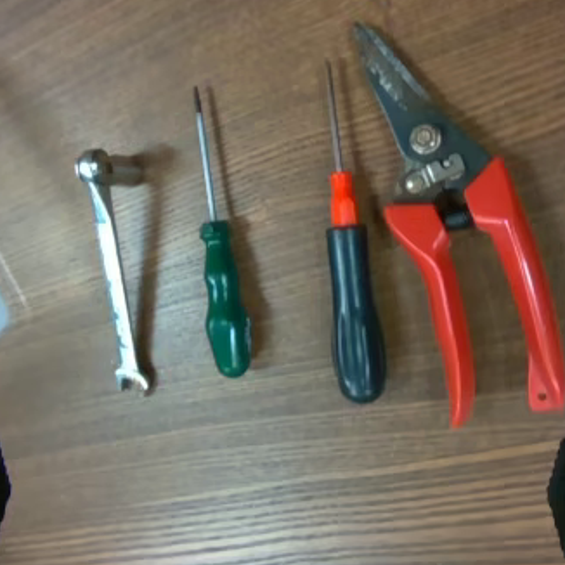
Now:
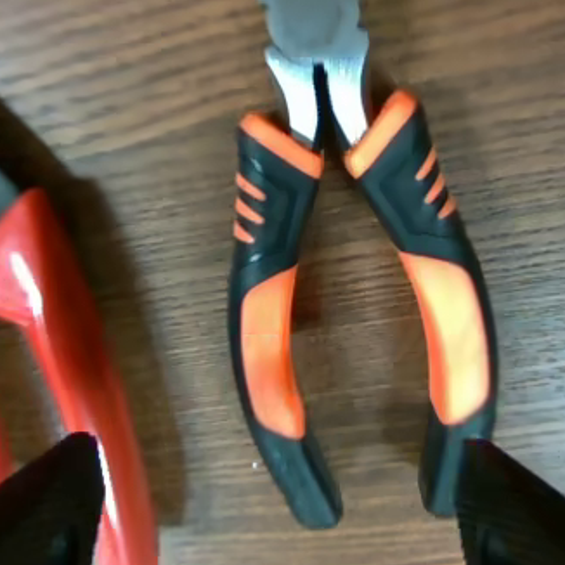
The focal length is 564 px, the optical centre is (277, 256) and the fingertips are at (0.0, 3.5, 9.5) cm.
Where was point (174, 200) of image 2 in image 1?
out of view
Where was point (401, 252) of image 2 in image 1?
out of view
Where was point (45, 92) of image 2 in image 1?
[497, 111]
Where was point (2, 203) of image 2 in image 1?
[480, 165]
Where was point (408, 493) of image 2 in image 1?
out of view
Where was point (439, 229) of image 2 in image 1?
out of view
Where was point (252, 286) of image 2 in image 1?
out of view
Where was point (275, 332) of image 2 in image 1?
out of view
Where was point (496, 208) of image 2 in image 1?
out of view
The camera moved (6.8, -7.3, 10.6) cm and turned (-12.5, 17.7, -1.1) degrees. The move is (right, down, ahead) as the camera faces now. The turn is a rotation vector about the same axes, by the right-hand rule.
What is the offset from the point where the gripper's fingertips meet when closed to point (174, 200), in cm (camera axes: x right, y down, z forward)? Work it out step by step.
Match in image 1: out of view, so can't triangulate
Estimated depth ≈ 12.2 cm
Right of the camera = (x - centre x) · depth / focal length = (174 - 277) · 12.2 / 564 = -2.2 cm
Down from the camera = (y - centre y) · depth / focal length = (200 - 256) · 12.2 / 564 = -1.2 cm
From the fingertips = (right, down, depth) - fingertips = (-2.2, -1.2, 12.2) - (0.0, 3.5, 9.5) = (-2.2, -4.7, 2.7) cm
Between the fingers? no
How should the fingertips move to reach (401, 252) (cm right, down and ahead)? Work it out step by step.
Match in image 1: out of view, so can't triangulate
Estimated depth ≈ 10.7 cm
Right of the camera = (x - centre x) · depth / focal length = (401 - 277) · 10.7 / 564 = 2.4 cm
Down from the camera = (y - centre y) · depth / focal length = (252 - 256) · 10.7 / 564 = -0.1 cm
From the fingertips = (right, down, depth) - fingertips = (2.4, -0.1, 10.7) - (0.0, 3.5, 9.5) = (2.4, -3.6, 1.2) cm
Between the fingers? no
